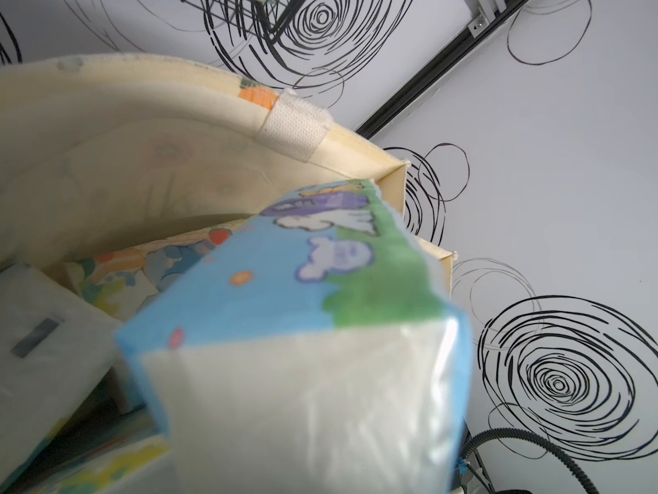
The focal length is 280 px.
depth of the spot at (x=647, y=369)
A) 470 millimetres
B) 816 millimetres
A
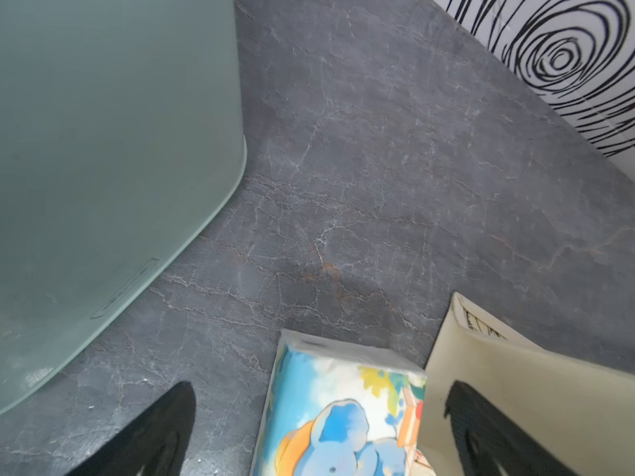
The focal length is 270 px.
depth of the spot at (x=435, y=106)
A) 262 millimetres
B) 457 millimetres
A
